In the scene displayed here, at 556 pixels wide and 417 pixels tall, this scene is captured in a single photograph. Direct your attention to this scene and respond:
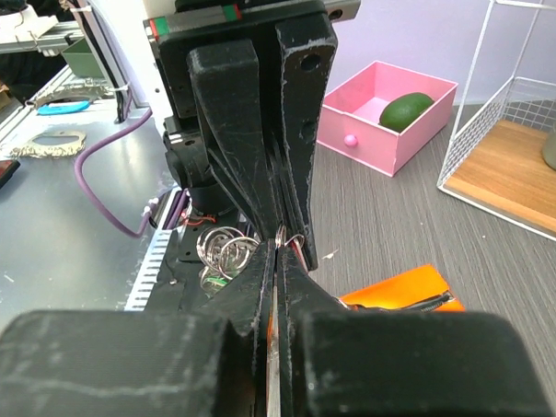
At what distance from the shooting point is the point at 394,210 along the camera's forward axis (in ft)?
1.556

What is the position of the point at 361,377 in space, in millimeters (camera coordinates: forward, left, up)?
(32, -8, -15)

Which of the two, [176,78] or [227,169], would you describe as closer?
[176,78]

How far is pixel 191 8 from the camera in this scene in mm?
118

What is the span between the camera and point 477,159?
0.500 m

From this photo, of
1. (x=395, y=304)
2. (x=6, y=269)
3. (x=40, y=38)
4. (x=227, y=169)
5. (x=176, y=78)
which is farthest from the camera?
(x=40, y=38)

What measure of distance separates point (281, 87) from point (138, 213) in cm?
45.7

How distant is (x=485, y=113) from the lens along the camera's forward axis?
0.483m

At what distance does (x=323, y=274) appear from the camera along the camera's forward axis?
422 mm

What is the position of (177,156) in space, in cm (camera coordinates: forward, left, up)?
(40.0, 11.1, 5.7)

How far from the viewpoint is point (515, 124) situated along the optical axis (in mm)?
545

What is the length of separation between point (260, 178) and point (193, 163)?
267mm

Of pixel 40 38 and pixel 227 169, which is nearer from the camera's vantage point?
pixel 227 169

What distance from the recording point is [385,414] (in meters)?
0.029

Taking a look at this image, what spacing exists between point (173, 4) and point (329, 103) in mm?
480

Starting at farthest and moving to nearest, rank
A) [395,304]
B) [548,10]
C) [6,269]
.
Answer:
1. [548,10]
2. [6,269]
3. [395,304]

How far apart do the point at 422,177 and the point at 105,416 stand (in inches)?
20.91

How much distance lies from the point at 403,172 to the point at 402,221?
0.309 ft

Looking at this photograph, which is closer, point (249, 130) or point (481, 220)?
point (249, 130)

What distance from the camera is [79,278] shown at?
18.14 inches

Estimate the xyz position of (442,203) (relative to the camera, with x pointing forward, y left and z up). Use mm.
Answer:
(471, -216, 6)

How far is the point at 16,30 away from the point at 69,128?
0.586 meters

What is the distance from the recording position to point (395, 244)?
0.437 meters
